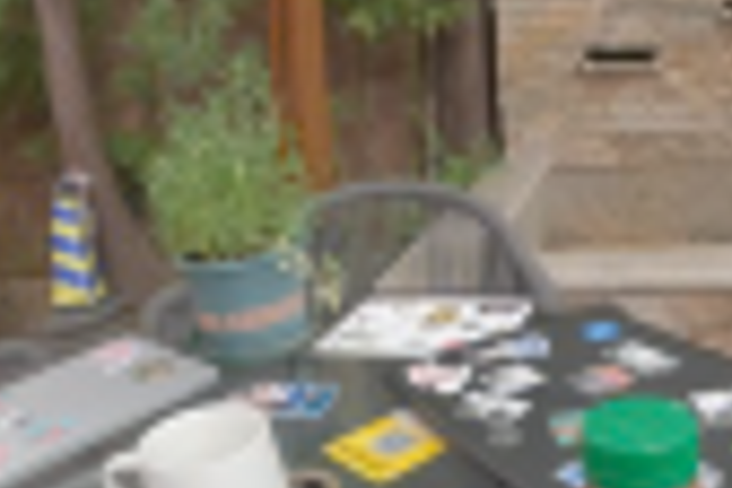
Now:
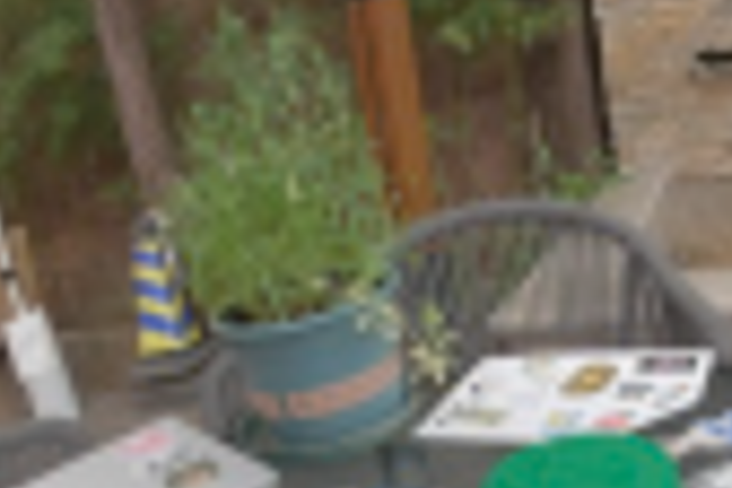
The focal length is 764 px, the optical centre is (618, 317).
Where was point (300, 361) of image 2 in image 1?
[236, 291]
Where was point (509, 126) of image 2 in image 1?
[406, 108]
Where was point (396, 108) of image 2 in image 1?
[303, 88]
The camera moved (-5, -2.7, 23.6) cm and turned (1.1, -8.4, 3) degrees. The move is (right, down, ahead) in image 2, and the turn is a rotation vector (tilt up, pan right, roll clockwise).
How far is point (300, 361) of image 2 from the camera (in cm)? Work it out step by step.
Match in image 1: (236, 291)
Lens distortion: too large to triangulate
Depth by eye ≈ 49.4 cm
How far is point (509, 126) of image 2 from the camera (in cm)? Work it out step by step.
Match in image 1: (406, 108)
Lens distortion: too large to triangulate
Depth by eye ≈ 327.6 cm
